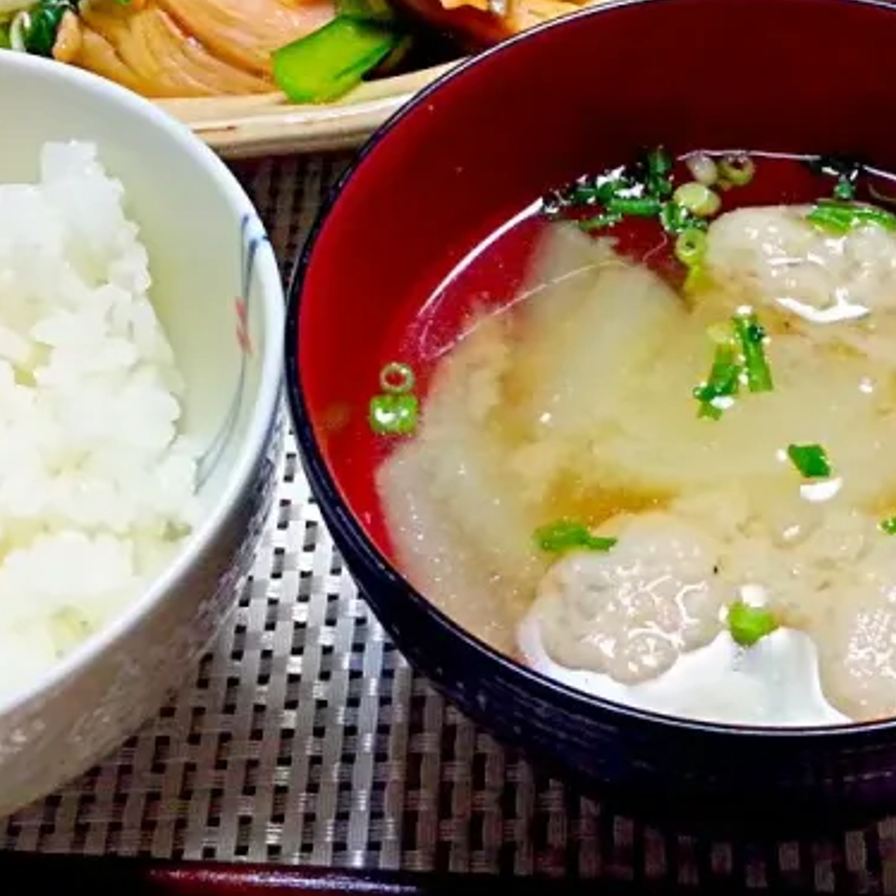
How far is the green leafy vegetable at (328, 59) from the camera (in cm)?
34.0
